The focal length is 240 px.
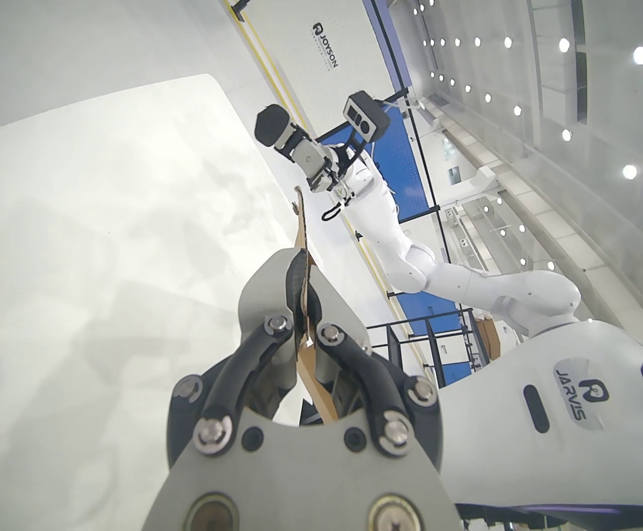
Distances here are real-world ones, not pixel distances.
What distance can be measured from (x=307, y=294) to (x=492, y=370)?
50.3 cm

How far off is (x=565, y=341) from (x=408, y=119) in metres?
2.87

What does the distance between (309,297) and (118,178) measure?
31.6 centimetres

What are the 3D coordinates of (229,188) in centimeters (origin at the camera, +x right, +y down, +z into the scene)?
(-15.4, -15.9, 47.1)

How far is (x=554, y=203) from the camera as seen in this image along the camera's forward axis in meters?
3.76

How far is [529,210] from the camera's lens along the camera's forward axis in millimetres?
4079

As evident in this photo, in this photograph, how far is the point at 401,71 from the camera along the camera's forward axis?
89.90 inches

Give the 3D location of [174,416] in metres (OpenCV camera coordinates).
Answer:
(-0.038, 0.042, 0.066)

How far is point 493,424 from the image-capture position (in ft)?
1.23

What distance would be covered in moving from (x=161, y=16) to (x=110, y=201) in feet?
6.07

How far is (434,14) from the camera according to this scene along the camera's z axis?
4565 millimetres

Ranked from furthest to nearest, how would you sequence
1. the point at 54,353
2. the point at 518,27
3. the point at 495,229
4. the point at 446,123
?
the point at 446,123 > the point at 495,229 > the point at 518,27 > the point at 54,353

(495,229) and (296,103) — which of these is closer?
(296,103)

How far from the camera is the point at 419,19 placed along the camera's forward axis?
4.50 m

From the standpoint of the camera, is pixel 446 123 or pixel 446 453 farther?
pixel 446 123

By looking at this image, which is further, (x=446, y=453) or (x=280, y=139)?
(x=446, y=453)

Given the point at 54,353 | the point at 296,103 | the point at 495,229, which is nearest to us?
the point at 54,353

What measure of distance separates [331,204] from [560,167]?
375.4 centimetres

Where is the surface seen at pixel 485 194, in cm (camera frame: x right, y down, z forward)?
(373.8, -157.8, 489.8)

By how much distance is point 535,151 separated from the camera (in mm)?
3825

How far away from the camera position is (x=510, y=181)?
447.0 centimetres

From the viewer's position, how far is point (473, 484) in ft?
1.23

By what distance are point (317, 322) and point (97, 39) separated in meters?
1.59
